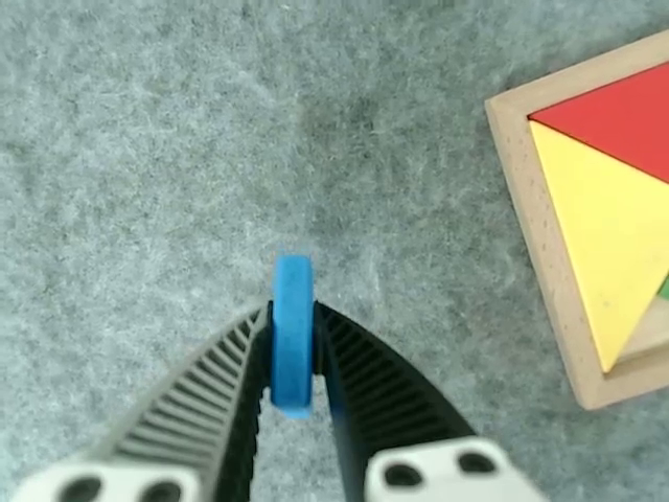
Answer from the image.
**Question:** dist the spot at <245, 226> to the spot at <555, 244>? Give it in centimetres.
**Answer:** 10 cm.

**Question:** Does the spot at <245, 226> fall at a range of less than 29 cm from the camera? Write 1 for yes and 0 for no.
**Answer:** 1

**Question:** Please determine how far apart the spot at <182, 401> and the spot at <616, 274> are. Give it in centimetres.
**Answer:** 14 cm.

